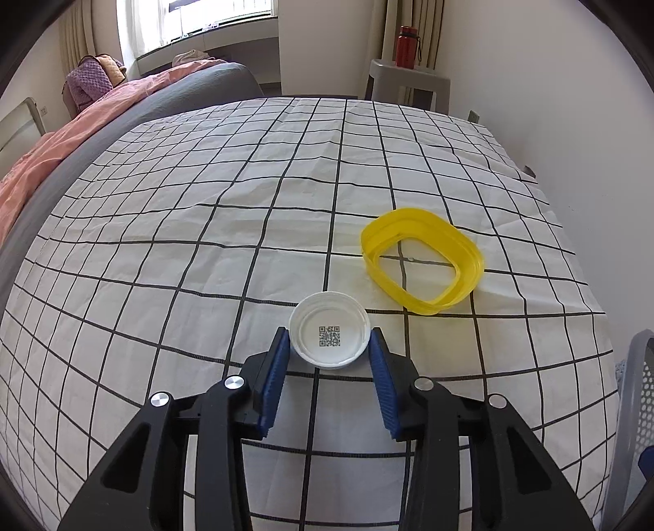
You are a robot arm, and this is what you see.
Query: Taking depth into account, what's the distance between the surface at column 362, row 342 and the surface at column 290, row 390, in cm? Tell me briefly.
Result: ~4cm
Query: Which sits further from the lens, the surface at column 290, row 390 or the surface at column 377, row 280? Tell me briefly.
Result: It would be the surface at column 377, row 280.
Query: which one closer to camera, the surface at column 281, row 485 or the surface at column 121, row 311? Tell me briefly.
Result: The surface at column 281, row 485 is the nearer one.
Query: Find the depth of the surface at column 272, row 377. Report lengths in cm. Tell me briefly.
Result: Around 9cm.
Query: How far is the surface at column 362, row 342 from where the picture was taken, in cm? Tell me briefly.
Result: I'd say 12cm.
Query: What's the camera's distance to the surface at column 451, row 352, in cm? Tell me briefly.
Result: I'd estimate 12cm.
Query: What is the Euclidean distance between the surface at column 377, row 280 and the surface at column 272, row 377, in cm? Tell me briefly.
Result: It comes to 8cm.
